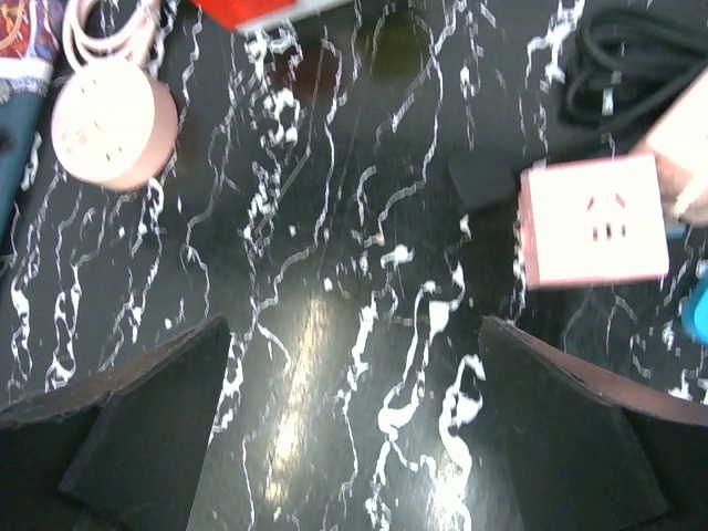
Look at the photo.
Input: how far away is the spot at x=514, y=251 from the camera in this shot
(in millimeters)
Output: 278 millimeters
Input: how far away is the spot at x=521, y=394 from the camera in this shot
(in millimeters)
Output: 112 millimeters
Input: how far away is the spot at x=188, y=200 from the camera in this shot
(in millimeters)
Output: 345 millimeters
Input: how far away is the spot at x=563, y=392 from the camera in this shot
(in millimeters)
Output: 89 millimeters
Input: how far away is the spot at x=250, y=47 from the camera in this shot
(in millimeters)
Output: 344 millimeters
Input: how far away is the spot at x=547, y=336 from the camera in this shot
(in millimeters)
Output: 269 millimeters
